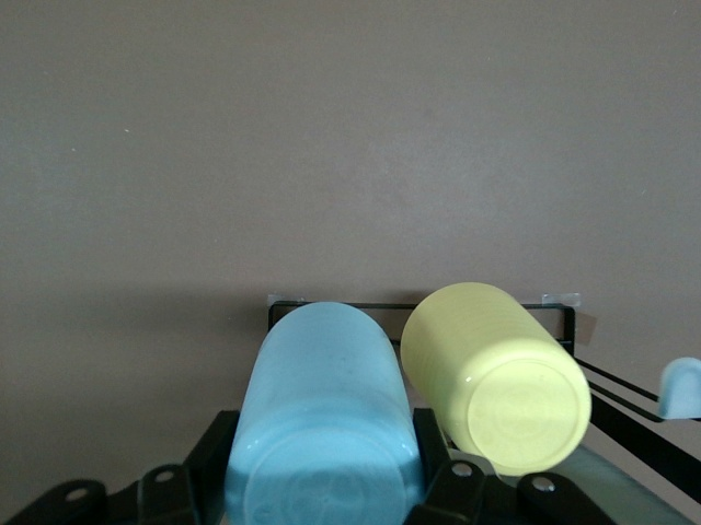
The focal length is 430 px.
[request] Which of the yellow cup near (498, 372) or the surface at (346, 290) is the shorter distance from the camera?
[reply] The yellow cup near (498, 372) is closer.
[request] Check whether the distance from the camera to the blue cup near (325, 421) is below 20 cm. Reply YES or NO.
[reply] YES.
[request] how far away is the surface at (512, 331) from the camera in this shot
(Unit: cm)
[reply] Its depth is about 17.8 cm.
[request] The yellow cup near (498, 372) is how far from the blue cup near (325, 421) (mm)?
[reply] About 83 mm.
